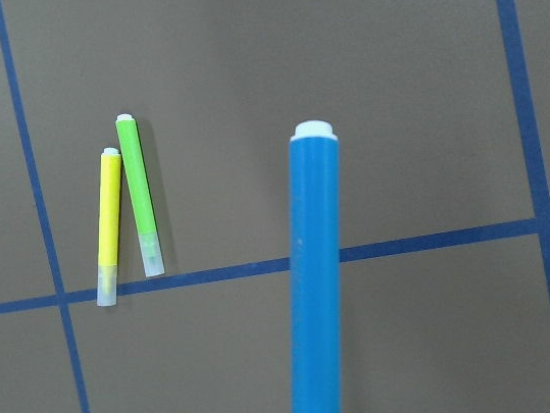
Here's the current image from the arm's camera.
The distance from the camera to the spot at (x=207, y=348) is 38.2 centimetres.
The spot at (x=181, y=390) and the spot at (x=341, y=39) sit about 30.6 centimetres from each other.
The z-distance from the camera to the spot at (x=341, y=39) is 33.2 centimetres.
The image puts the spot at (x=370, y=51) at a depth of 32.6 centimetres.
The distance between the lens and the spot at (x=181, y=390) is 39.3 centimetres.
